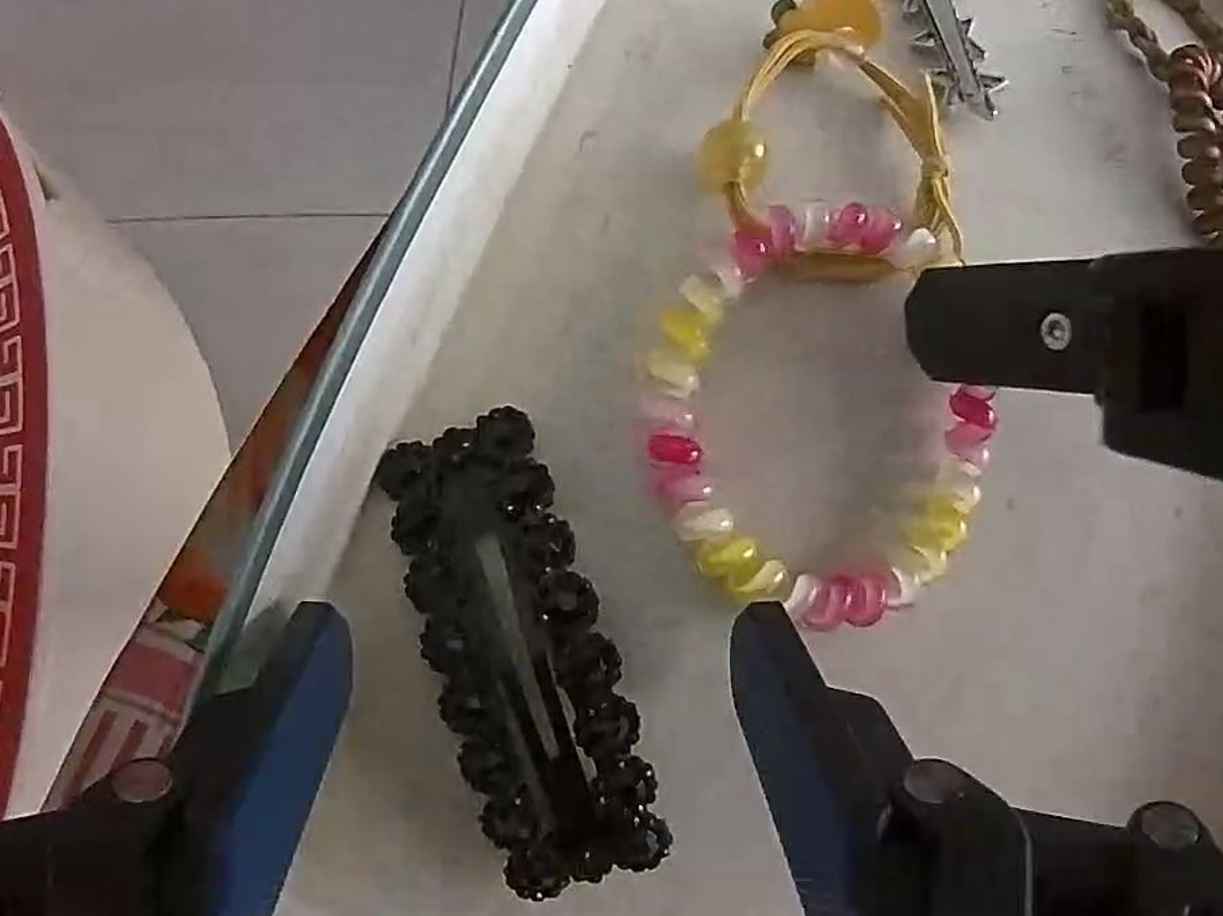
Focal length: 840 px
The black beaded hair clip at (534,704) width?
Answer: about 1.0 in
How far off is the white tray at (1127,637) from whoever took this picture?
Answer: about 4.9 in
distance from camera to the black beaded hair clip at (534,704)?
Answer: about 4.9 in
